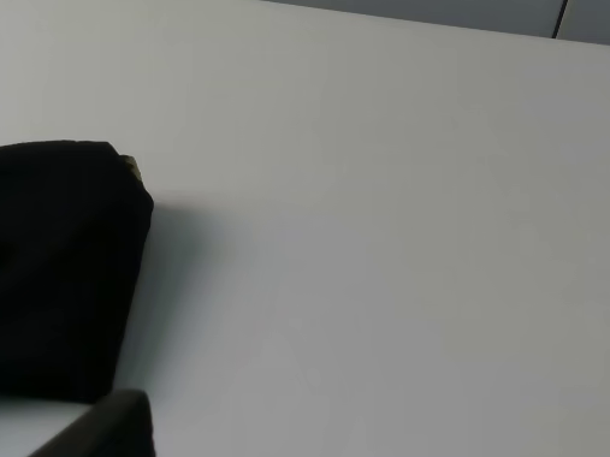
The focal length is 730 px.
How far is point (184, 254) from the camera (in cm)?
45.8
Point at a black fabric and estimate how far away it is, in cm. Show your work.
Position in the image: (65, 205)
Edges: (66, 142), (66, 399)
Size in pixels = 399 - 142 = 257 px
Actual size ≈ 13.8 cm
Distance from the camera = focal length × actual size / size in pixels = 730 × 13.8 / 257 = 39.2 cm
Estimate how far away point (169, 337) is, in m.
0.418
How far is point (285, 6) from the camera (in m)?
0.647
